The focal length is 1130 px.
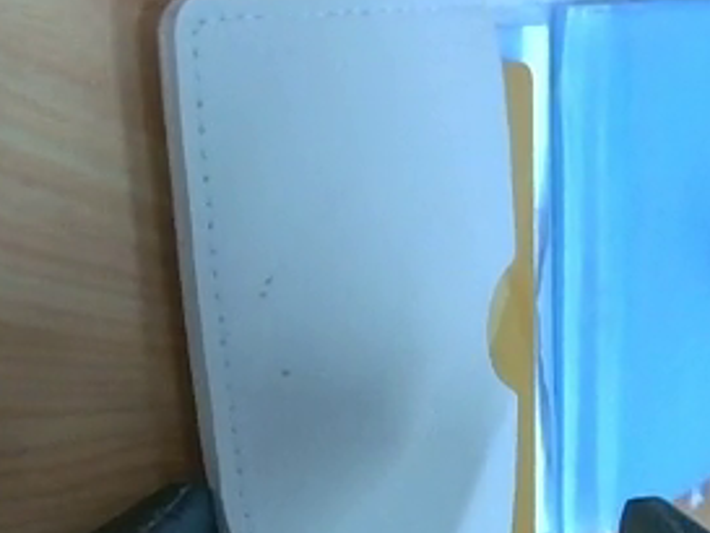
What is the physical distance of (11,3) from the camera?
12.8cm

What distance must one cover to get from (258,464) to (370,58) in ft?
0.19

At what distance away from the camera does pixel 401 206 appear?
163 millimetres

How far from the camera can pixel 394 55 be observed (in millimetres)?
159

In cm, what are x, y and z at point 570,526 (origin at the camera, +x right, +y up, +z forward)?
(4.0, -4.8, 20.3)

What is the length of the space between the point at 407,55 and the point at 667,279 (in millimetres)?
81

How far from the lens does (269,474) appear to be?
0.499 ft

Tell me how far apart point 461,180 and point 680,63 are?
6.2cm

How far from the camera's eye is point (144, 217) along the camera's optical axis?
0.14 m

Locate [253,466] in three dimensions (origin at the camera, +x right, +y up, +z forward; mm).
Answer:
(-14, -27, 150)

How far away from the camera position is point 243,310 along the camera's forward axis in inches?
5.76

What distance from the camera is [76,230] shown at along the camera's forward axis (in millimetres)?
136

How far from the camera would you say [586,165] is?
0.628 ft

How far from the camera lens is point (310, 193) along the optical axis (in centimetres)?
15.1

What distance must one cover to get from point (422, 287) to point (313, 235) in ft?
0.07

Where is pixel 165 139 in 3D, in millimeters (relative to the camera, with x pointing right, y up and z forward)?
(-24, 16, 143)
